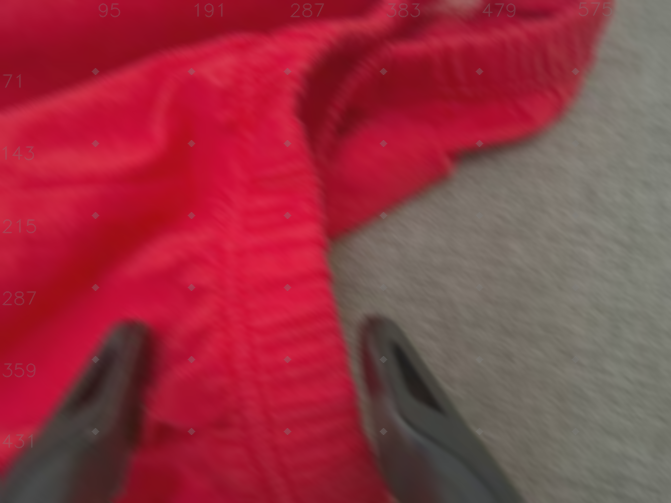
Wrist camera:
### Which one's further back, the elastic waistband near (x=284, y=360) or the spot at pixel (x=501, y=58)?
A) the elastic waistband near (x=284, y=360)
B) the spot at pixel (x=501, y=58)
B)

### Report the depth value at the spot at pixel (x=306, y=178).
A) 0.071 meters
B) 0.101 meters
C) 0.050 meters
B)

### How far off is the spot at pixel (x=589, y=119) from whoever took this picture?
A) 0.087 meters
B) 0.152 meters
B)

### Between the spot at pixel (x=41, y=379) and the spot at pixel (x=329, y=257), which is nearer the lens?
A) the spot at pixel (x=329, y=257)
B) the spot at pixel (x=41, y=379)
B)

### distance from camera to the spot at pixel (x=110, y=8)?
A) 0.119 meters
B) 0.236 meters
A)

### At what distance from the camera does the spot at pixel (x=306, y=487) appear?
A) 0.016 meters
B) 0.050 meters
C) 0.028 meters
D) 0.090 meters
D)

